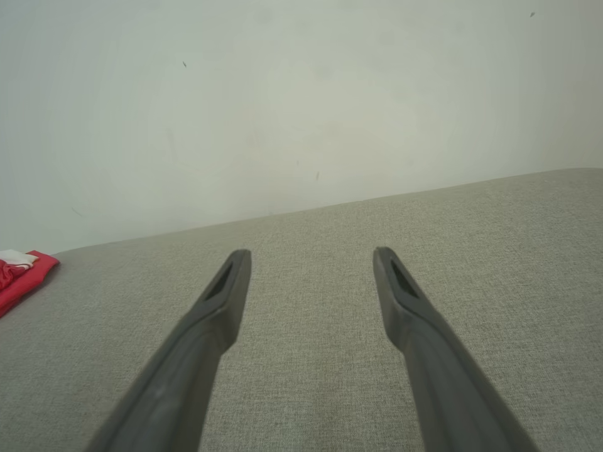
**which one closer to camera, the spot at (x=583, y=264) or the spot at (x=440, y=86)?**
the spot at (x=583, y=264)

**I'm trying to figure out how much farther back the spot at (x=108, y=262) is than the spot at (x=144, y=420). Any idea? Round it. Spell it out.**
forty centimetres

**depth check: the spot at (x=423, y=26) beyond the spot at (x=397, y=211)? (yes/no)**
yes

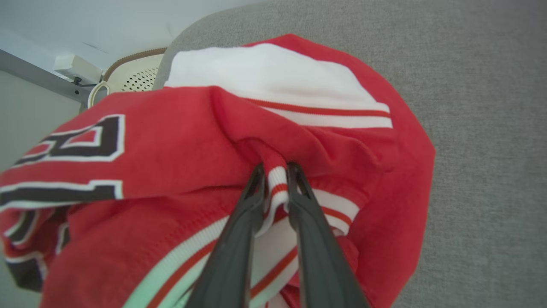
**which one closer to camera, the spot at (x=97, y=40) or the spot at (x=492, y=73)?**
the spot at (x=492, y=73)

